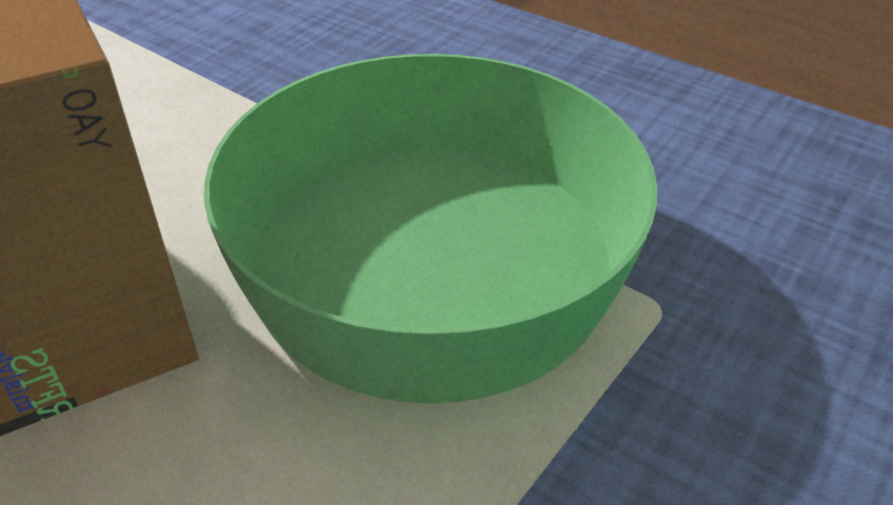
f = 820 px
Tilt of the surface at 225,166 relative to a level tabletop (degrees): 83
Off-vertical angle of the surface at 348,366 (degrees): 13
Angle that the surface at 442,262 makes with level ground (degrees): 0
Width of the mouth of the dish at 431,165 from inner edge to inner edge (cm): 14
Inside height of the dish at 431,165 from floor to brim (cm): 4
